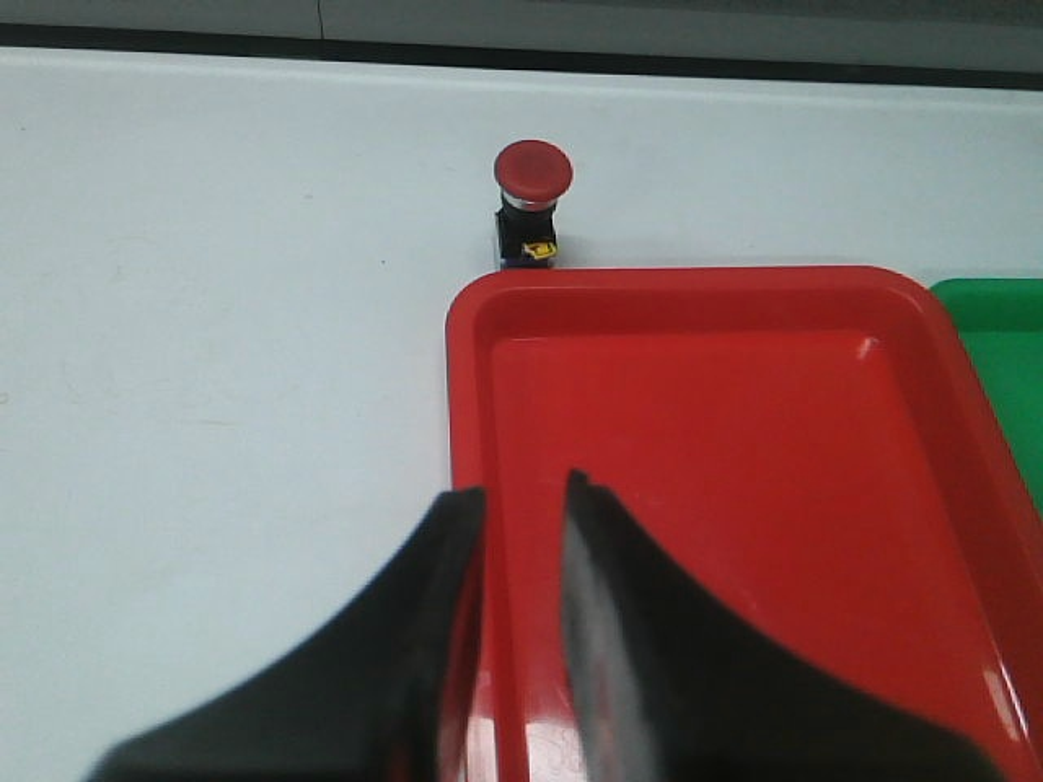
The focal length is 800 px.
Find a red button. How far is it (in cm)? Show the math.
Pixel: (533, 170)
Opposite edges: (494, 171), (571, 171)
Span in pixels = 571 - 494 = 77 px
True span ~ 3.7 cm
Depth = focal length * true span / span in pixels = 800 * 3.7 / 77 = 38.4 cm
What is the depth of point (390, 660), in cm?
7.1
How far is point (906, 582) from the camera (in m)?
0.372
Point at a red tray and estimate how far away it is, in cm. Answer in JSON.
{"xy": [791, 424], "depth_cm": 41.2}
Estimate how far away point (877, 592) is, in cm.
36.8
